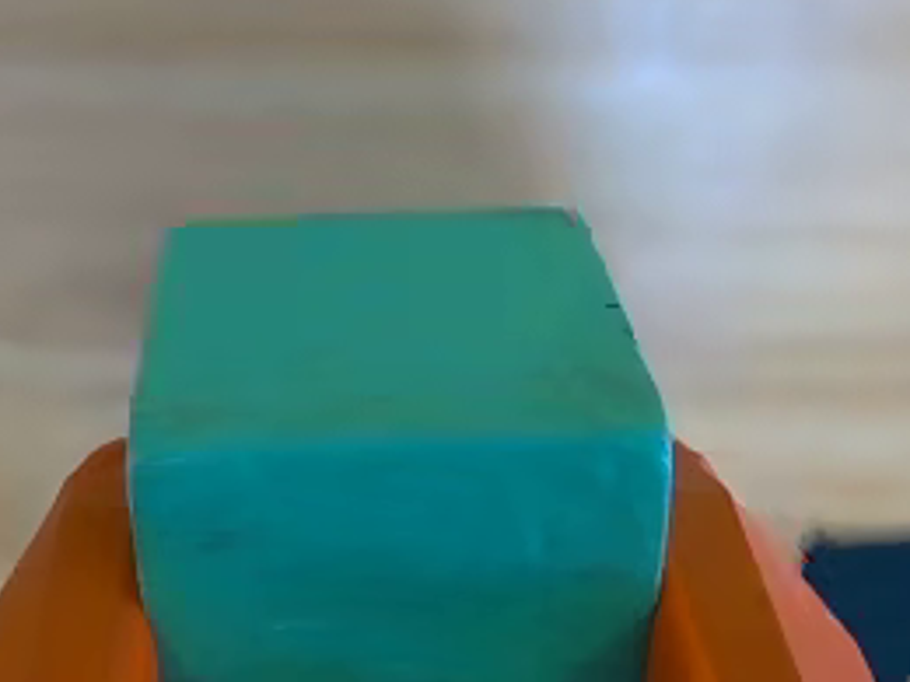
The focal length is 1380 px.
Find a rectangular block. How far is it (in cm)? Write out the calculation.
Pixel: (404, 445)
Edge pixels: (135, 517), (667, 507)
Span in the image = sqrt((667 - 135)^2 + (517 - 507)^2) = 532 px
True span: about 4.1 cm
Distance from the camera = focal length * true span / span in the image = 1380 * 4.1 / 532 = 10.6 cm
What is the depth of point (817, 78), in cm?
15.3
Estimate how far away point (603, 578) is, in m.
0.109
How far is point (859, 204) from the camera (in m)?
0.160
